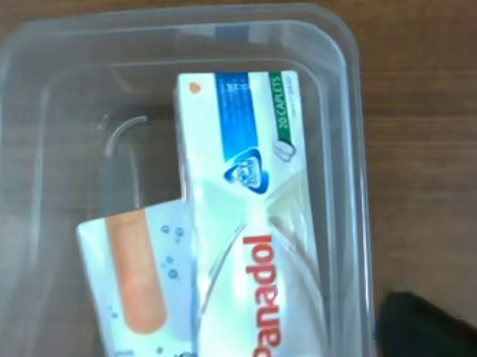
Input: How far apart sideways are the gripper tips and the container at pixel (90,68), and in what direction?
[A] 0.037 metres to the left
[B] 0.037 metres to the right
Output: A
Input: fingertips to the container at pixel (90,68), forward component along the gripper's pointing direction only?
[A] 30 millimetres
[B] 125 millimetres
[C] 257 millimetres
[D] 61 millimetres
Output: B
